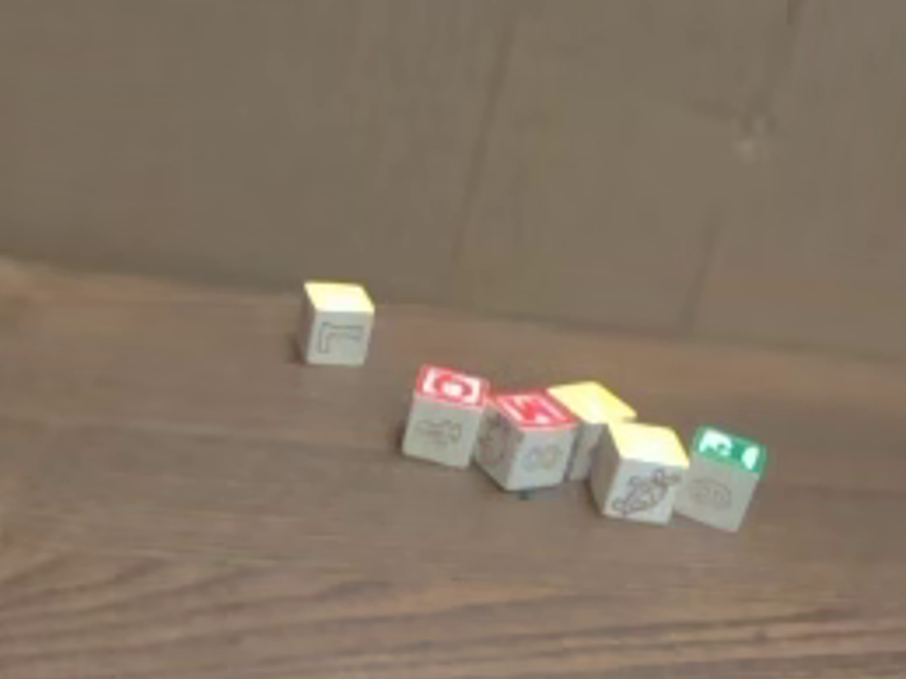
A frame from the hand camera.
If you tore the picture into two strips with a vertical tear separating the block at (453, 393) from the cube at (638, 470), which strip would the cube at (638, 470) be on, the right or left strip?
right
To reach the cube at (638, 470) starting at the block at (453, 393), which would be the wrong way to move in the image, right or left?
left
